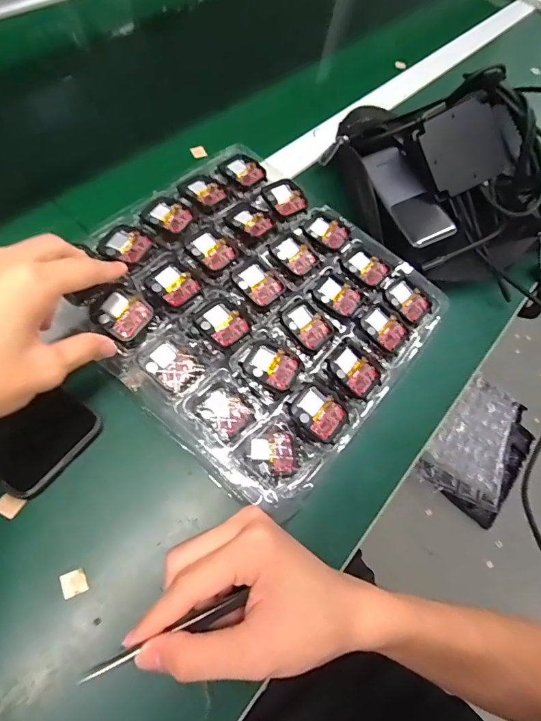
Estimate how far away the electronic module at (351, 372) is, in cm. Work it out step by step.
Edge pixels: (334, 351), (373, 390)
True size ≈ 4.7 cm
Apparent size = √((373 − 334)² + (390 − 351)²) = 55 px
Focal length ≈ 410 px
Distance from the camera = focal length × true size / apparent size = 410 × 4.7 / 55 = 35.0 cm
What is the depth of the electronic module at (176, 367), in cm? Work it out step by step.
Edge pixels: (155, 346), (195, 383)
True size ≈ 4.4 cm
Apparent size = √((195 − 155)² + (383 − 346)²) = 54 px
Distance from the camera = focal length × true size / apparent size = 410 × 4.4 / 54 = 33.4 cm
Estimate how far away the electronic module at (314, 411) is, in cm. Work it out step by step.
Edge pixels: (294, 397), (339, 432)
True size ≈ 4.5 cm
Apparent size = √((339 − 294)² + (432 − 397)²) = 57 px
Distance from the camera = focal length × true size / apparent size = 410 × 4.5 / 57 = 32.4 cm
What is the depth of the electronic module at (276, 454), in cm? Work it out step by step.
Edge pixels: (248, 455), (297, 455)
True size ≈ 3.7 cm
Apparent size = 297 − 248 = 49 px
Distance from the camera = focal length × true size / apparent size = 410 × 3.7 / 49 = 31.0 cm
